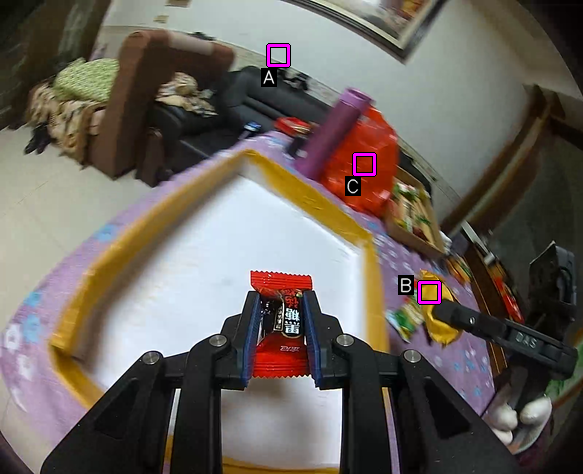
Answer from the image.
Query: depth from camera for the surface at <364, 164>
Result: ~43 cm
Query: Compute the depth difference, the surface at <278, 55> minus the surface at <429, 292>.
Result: ~113 cm
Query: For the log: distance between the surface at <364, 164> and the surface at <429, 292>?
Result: ~33 cm
